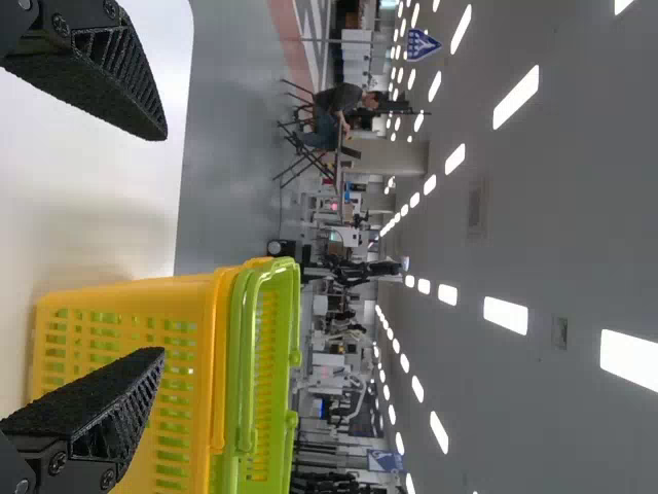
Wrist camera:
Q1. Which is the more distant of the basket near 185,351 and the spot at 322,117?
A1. The spot at 322,117.

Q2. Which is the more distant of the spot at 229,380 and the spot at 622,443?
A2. The spot at 622,443.

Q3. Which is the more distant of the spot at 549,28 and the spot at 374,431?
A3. The spot at 374,431.

